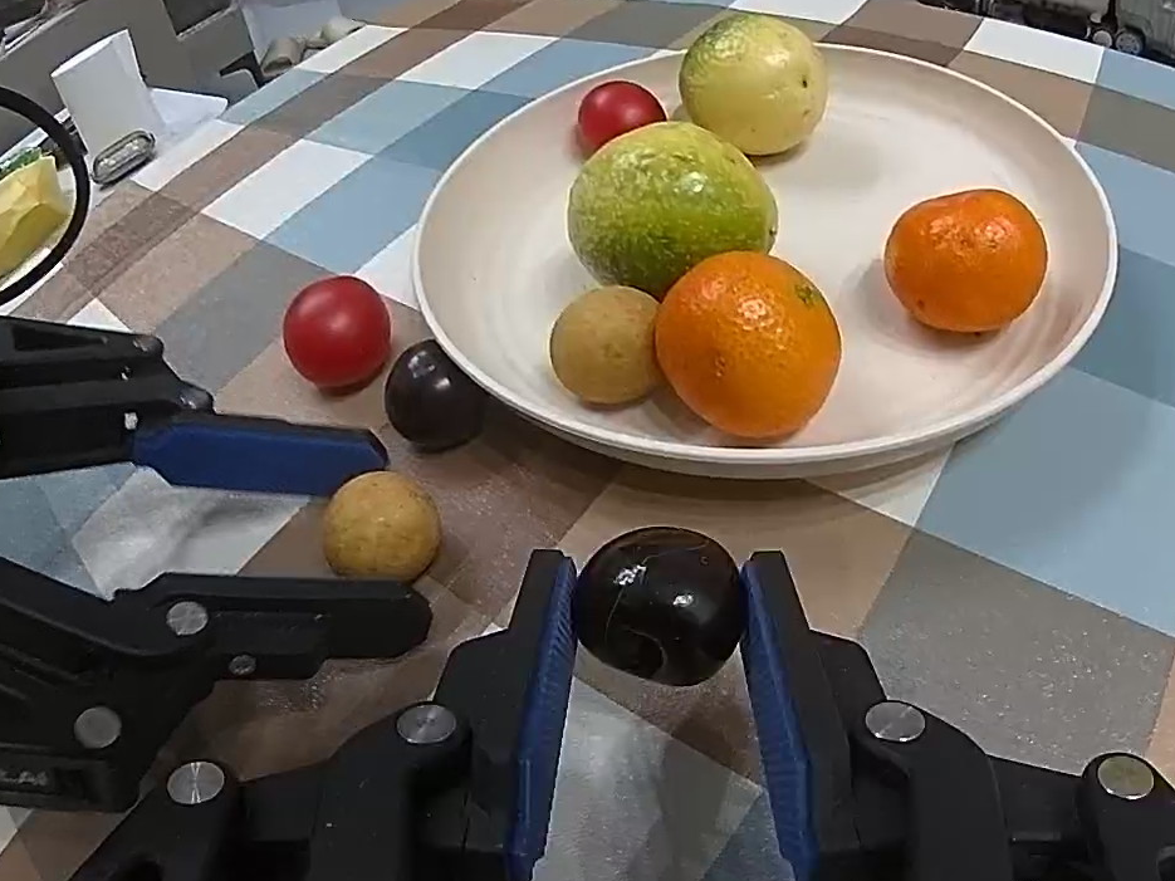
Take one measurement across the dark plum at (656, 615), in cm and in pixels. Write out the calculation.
Physical size ~ 2.4 cm
Edge pixels: (636, 676), (685, 529)
Size in pixels = sqrt((685 - 636)**2 + (676 - 529)**2) = 155 px
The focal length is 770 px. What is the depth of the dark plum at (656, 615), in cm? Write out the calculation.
Distance = focal length * physical size / size in pixels = 770 * 2.4 / 155 = 11.9 cm
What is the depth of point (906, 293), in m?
0.179
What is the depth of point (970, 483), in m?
0.163
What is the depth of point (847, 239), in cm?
22.1
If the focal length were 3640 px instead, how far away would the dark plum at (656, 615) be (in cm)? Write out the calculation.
Distance = focal length * physical size / size in pixels = 3640 * 2.4 / 155 = 56.4 cm
